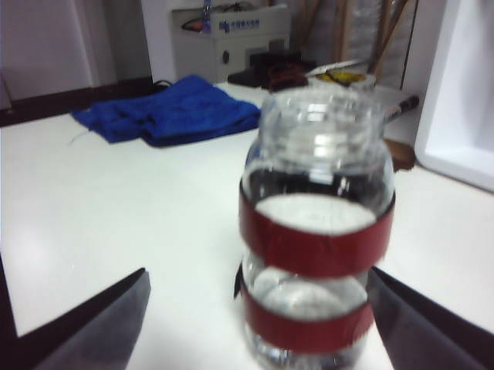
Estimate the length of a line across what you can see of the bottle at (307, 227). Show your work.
Real span ≈ 6.0 cm
Edge pixels: (240, 227), (390, 227)
Apparent span = 390 - 240 = 150 px
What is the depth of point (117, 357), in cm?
9.0
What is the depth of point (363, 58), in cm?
196.9
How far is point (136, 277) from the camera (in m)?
0.104
